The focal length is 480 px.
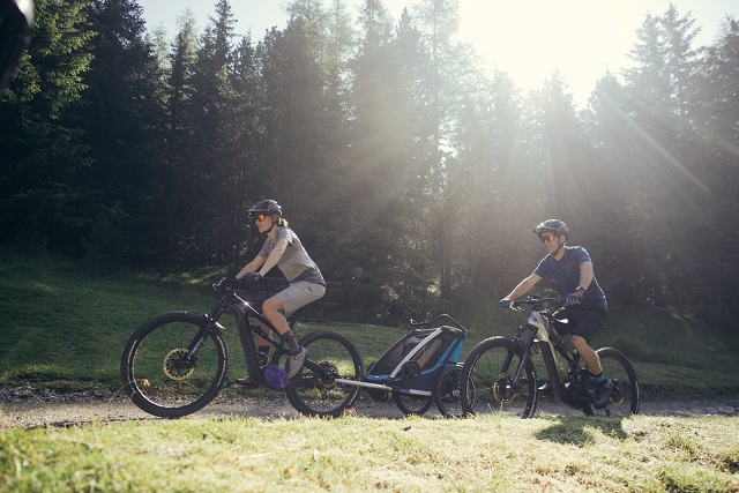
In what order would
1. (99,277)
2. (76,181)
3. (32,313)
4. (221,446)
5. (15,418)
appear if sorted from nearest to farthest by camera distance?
(221,446) < (15,418) < (32,313) < (99,277) < (76,181)

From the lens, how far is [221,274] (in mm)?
28547

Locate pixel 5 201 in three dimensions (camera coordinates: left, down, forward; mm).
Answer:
(16208, -2003, 21391)

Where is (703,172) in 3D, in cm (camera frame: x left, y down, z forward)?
(-2085, -461, 2998)

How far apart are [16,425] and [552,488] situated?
488 centimetres

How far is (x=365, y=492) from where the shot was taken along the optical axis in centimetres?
265

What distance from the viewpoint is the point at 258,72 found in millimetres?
33594

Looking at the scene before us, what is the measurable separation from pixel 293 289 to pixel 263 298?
18.0 inches

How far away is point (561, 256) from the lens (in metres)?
7.52

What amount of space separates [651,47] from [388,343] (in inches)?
1381

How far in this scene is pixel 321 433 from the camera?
12.3 ft

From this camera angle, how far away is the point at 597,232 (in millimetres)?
28125

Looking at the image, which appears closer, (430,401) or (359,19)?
(430,401)

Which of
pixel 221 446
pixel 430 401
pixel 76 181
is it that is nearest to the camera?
pixel 221 446

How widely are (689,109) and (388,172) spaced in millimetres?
24600

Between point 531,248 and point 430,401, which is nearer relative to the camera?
point 430,401

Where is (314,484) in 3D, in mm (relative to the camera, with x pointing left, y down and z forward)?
(296, 1282, 2592)

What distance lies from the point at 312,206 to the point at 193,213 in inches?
533

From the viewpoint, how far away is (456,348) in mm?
7234

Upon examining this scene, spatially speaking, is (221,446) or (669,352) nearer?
(221,446)

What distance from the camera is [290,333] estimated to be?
593 cm

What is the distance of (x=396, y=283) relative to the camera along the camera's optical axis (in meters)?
19.8

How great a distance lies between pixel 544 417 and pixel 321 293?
3.15 m
